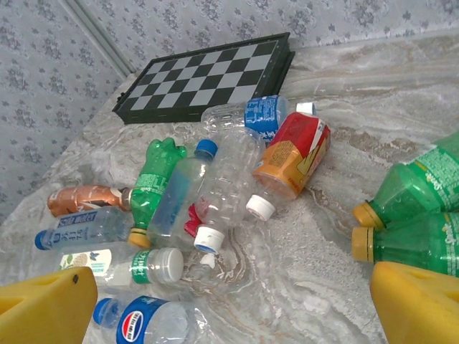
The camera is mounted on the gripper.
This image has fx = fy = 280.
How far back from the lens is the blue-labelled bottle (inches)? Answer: It's about 10.0 inches away.
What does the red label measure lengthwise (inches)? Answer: Roughly 3.9 inches at its longest.
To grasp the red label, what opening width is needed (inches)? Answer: roughly 2.4 inches
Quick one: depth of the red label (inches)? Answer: Maybe 12.2 inches.
